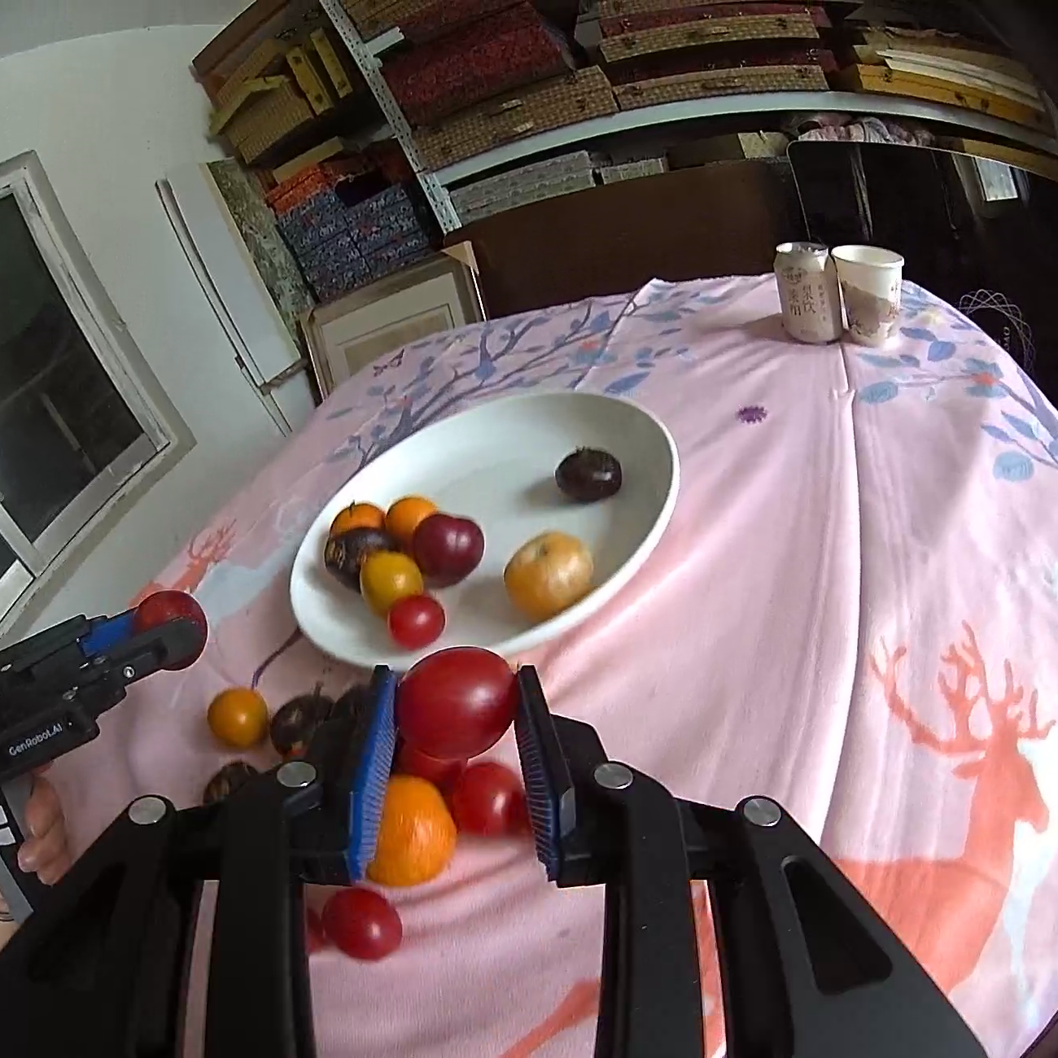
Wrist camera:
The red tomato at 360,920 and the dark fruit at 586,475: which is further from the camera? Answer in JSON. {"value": "dark fruit"}
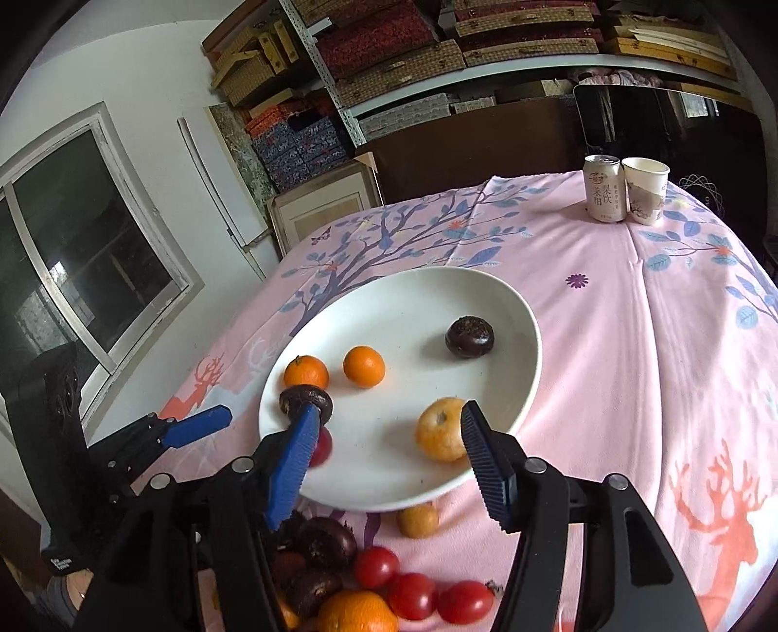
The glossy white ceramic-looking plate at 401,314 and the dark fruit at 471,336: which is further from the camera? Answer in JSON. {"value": "glossy white ceramic-looking plate"}
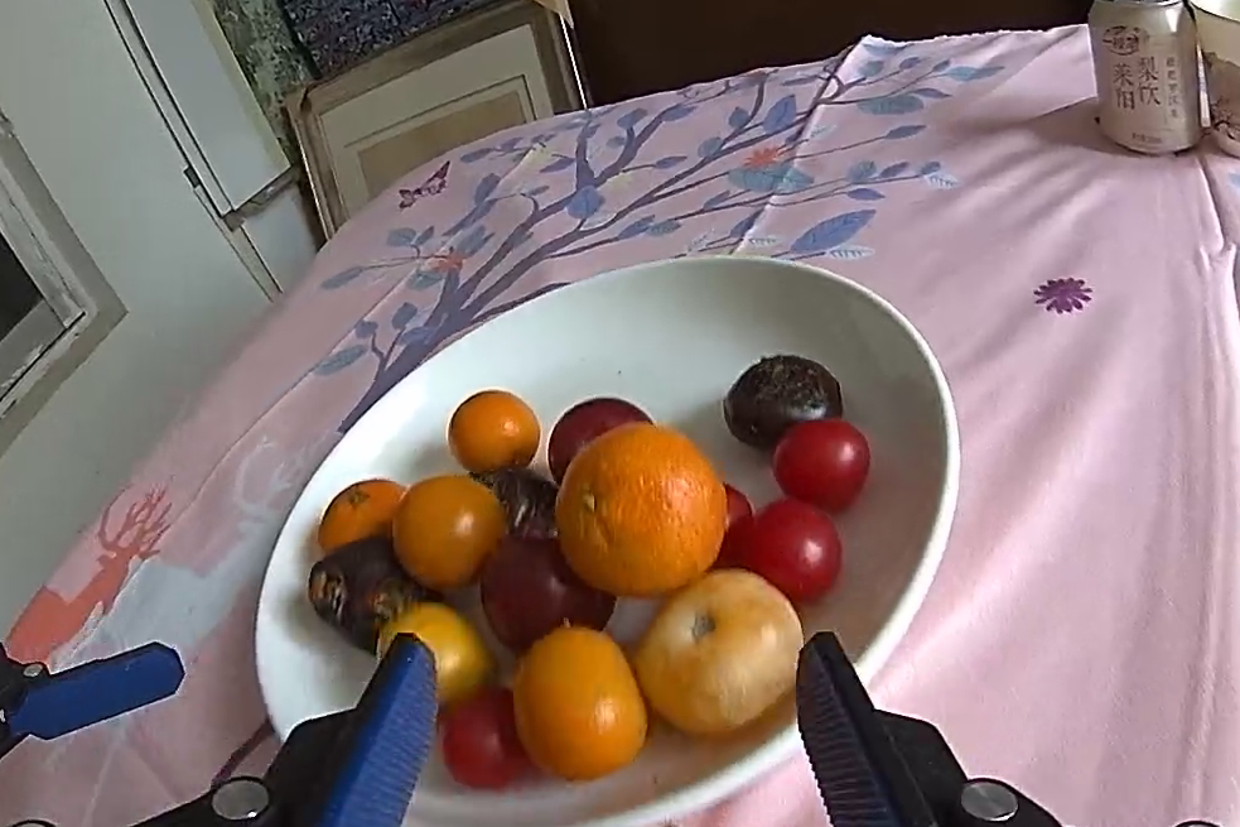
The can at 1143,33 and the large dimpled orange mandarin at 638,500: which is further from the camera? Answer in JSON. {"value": "can"}
